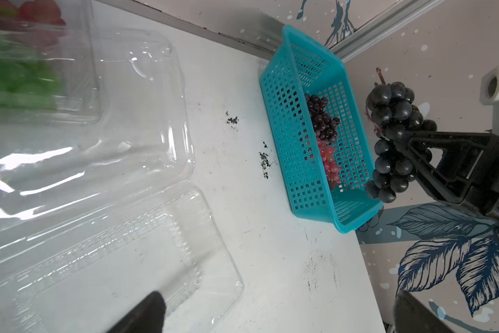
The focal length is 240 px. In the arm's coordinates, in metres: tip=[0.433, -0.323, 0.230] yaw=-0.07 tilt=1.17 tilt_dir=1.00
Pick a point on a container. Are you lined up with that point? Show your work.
Container: pixel (19, 60)
Spot straight below the gripper: (109, 300)
Offset right in the image ≈ -0.117 m
Offset up in the image ≈ 0.145 m
Image right, in the arm's axes = (cos(yaw), sin(yaw)) = (cos(-0.07), sin(-0.07)) = (0.998, -0.070)
Image up, in the arm's axes = (-sin(yaw), cos(yaw)) = (0.070, 0.998)
Move = offset right × image right + offset up × image up = -0.117 × (0.998, -0.070) + 0.145 × (0.070, 0.998) = (-0.107, 0.153) m
Goal = tip + move = (0.433, -0.323) + (-0.107, 0.153) = (0.326, -0.170) m
Distance to move = √((-0.107)² + 0.153²) = 0.187 m
Lined up (within 0.02 m)? 0.187 ≥ 0.02, so no
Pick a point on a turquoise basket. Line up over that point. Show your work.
Turquoise basket: pixel (317, 202)
Spot straight below the gripper: (109, 300)
Offset right in the image ≈ 0.247 m
Offset up in the image ≈ 0.136 m
Image right, in the arm's axes = (cos(yaw), sin(yaw)) = (cos(-0.07), sin(-0.07)) = (0.998, -0.070)
Image up, in the arm's axes = (-sin(yaw), cos(yaw)) = (0.070, 0.998)
Move = offset right × image right + offset up × image up = 0.247 × (0.998, -0.070) + 0.136 × (0.070, 0.998) = (0.256, 0.118) m
Goal = tip + move = (0.433, -0.323) + (0.256, 0.118) = (0.689, -0.205) m
Distance to move = √(0.256² + 0.118²) = 0.282 m
Lined up before the move (within 0.02 m)? 0.282 ≥ 0.02, so no
